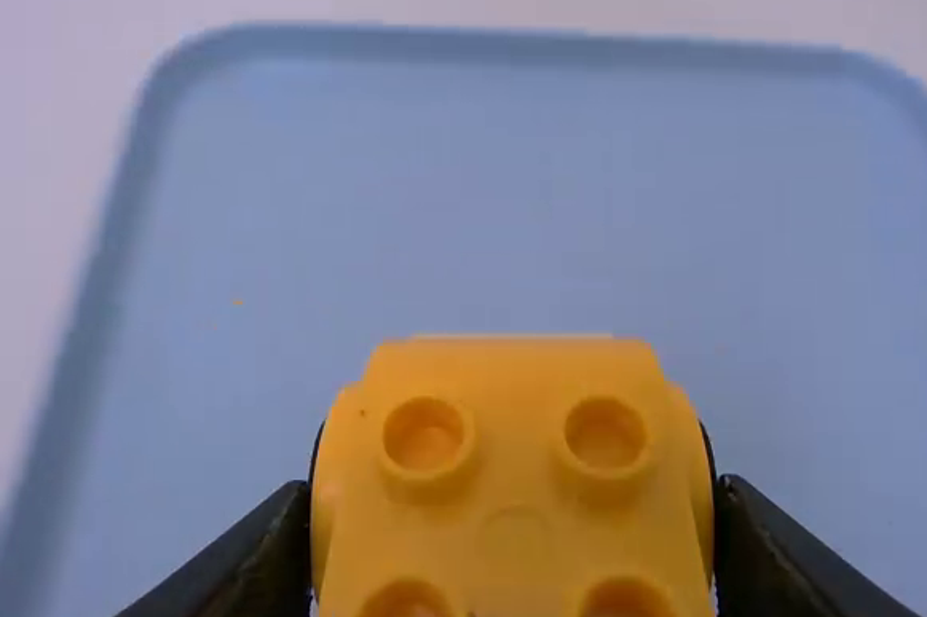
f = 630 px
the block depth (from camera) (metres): 0.08
